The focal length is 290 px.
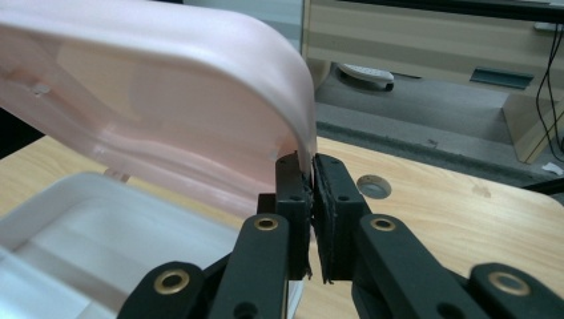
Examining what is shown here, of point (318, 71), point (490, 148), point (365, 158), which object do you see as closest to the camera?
point (365, 158)

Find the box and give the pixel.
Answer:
(80,219)

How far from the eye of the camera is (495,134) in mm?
1523

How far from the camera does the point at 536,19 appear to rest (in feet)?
3.353

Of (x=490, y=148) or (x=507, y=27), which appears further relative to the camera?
(x=490, y=148)

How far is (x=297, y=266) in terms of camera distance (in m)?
0.078

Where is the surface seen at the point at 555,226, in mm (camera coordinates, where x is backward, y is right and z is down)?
(-368, 350, 86)

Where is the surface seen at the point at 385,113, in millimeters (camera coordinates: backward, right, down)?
(-1674, 600, -264)

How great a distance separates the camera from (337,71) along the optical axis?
2108mm

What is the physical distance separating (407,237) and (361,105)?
1.762 m

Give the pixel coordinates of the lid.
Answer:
[166, 100]

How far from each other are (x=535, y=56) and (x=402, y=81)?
0.874 m

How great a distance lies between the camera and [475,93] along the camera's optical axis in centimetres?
186.6

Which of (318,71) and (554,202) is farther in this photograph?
(318,71)

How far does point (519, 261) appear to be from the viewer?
0.331 m

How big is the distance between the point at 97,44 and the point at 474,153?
1648 millimetres

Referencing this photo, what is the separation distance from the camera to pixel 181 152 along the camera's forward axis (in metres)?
0.221

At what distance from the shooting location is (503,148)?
1.434 m

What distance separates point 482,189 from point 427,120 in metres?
1.340
